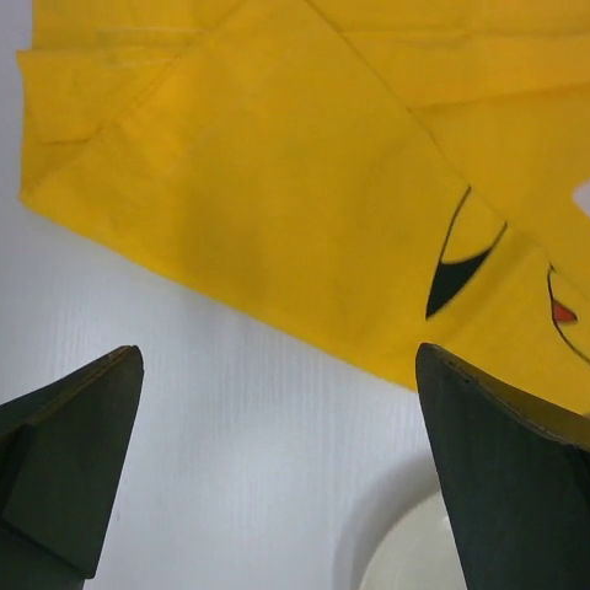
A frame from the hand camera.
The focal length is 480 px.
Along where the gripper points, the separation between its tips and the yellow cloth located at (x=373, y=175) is 168 millimeters.
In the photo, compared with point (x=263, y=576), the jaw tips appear higher.
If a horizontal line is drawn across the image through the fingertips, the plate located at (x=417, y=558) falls below it.
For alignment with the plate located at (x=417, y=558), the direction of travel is right.
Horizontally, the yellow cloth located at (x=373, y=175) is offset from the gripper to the right.
